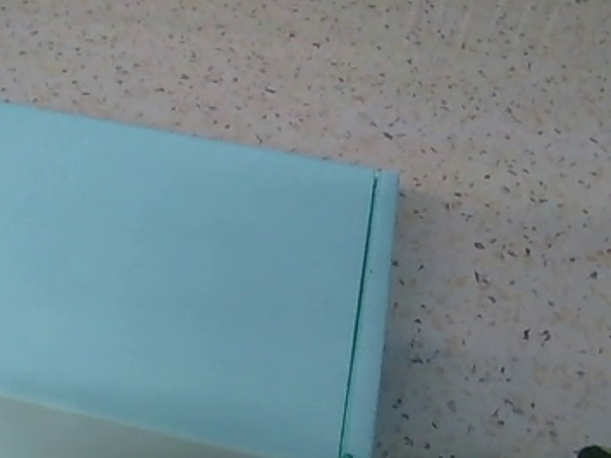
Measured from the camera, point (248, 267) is 18.2 cm away.
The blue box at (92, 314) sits 16.5 cm from the camera.
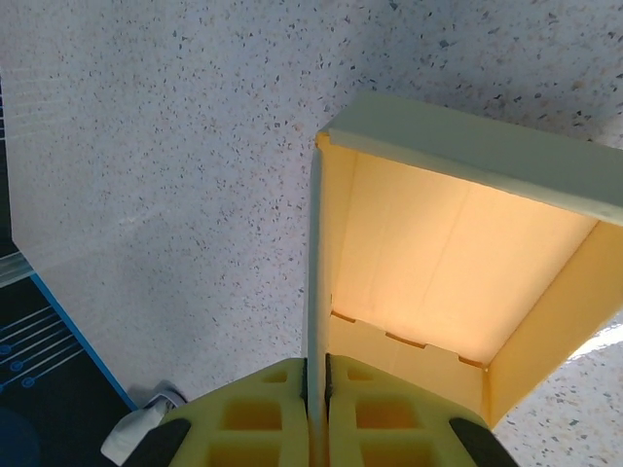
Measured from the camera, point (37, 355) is 69.1 cm away.
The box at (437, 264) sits 18.5 cm from the camera.
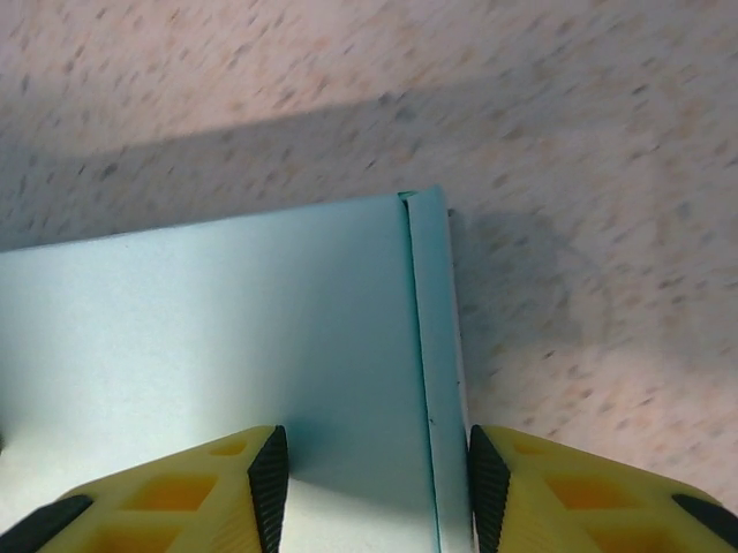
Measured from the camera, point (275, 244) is 9.5 cm away.
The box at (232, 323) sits 10.0 cm from the camera.
